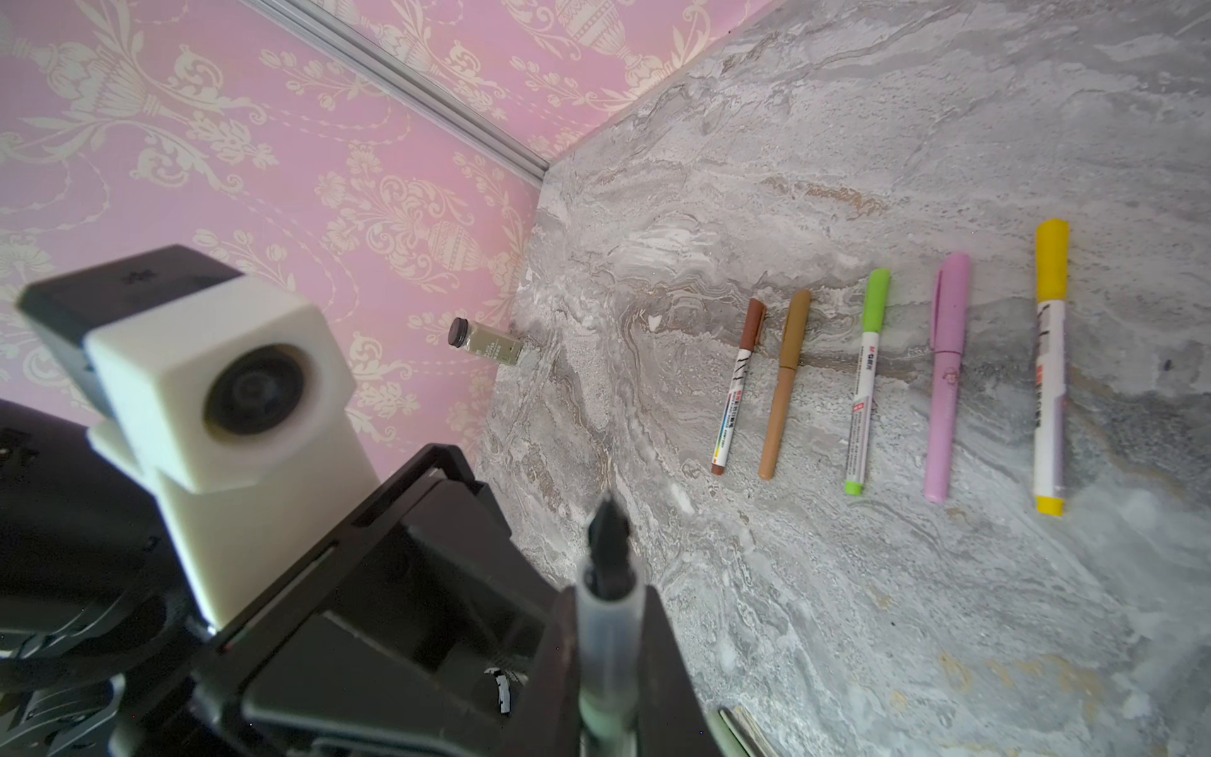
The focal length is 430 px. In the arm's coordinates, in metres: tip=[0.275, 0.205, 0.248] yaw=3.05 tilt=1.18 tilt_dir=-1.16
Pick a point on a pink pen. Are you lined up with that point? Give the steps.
Pink pen: pixel (948, 324)
Going straight down, the gripper lands at: (930, 605)
Gap right in the image ≈ 0.055 m
Gap up in the image ≈ 0.136 m
Image right, in the arm's axes = (cos(yaw), sin(yaw)) = (cos(3.05), sin(3.05)) = (-0.996, 0.091)
Image up, in the arm's axes = (-sin(yaw), cos(yaw)) = (-0.091, -0.996)
Move = gap right · image right + gap up · image up = 0.055 · (-0.996, 0.091) + 0.136 · (-0.091, -0.996) = (-0.067, -0.130) m
Target = tip + move = (0.275, 0.205) + (-0.067, -0.130) = (0.208, 0.075) m
Distance to move = √((-0.067)² + (-0.130)²) = 0.146 m
Lined up (within 0.02 m)? 0.146 ≥ 0.02, so no
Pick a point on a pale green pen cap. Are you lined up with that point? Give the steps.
Pale green pen cap: pixel (880, 277)
Going straight down, the gripper lands at: (930, 605)
Gap right in the image ≈ 0.031 m (measured in the arm's xy plane; from this camera angle, the point appears left of the landing spot)
Gap up in the image ≈ 0.183 m
Image right, in the arm's axes = (cos(yaw), sin(yaw)) = (cos(3.05), sin(3.05)) = (-0.996, 0.091)
Image up, in the arm's axes = (-sin(yaw), cos(yaw)) = (-0.091, -0.996)
Move = gap right · image right + gap up · image up = 0.031 · (-0.996, 0.091) + 0.183 · (-0.091, -0.996) = (-0.048, -0.179) m
Target = tip + move = (0.275, 0.205) + (-0.048, -0.179) = (0.227, 0.026) m
Distance to move = √((-0.048)² + (-0.179)²) = 0.185 m
Lined up (within 0.02 m)? 0.185 ≥ 0.02, so no
